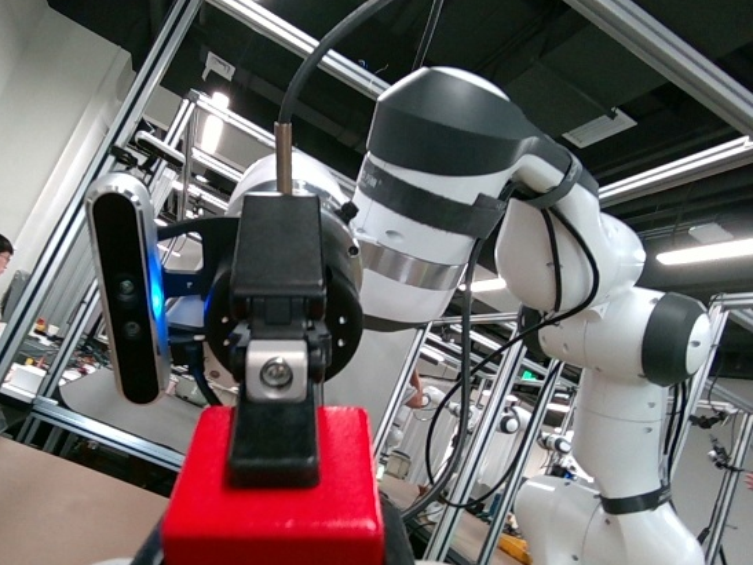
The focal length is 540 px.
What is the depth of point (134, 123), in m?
1.330
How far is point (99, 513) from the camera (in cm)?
100.8
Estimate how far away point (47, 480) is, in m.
1.062
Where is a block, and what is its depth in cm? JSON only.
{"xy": [271, 545], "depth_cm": 12.1}
